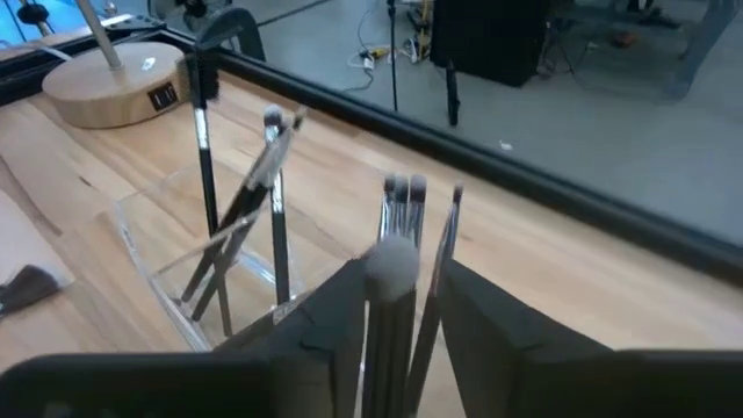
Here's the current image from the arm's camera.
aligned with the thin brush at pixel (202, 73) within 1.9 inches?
No.
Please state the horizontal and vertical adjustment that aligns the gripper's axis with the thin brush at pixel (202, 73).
3.9 inches left; 2.1 inches up.
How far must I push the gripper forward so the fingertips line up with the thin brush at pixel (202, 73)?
Around 4.5 inches.
